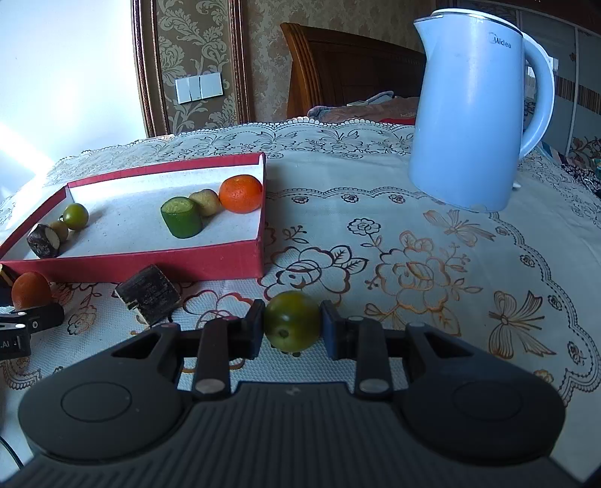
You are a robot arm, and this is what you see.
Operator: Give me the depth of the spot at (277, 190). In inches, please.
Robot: About 12 in
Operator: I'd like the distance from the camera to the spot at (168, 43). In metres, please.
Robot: About 0.69 m
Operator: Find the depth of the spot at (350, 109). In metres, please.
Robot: About 1.07 m
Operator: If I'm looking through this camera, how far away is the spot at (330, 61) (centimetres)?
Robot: About 110 cm
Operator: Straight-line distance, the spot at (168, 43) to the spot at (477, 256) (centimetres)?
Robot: About 98 cm
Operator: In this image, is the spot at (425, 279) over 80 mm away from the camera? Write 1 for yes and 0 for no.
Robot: 1
